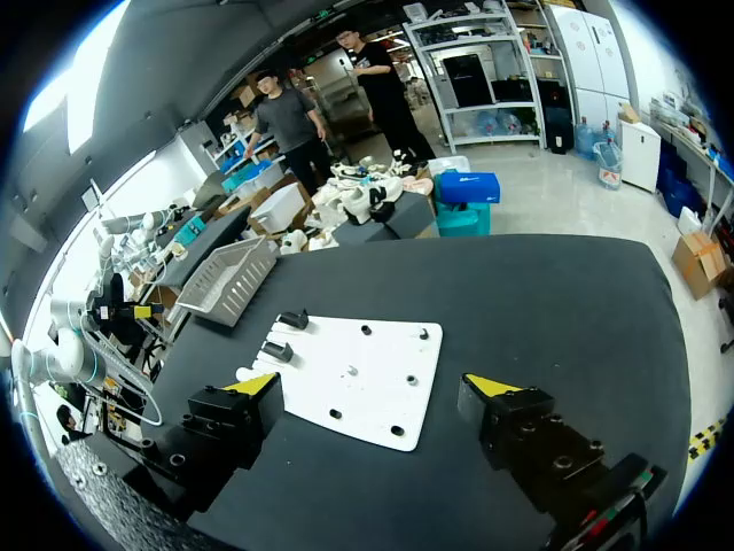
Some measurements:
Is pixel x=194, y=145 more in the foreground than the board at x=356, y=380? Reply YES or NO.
NO.
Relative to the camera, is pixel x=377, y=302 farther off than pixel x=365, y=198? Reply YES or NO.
NO.
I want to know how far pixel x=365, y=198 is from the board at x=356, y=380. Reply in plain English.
The distance is about 0.659 metres.
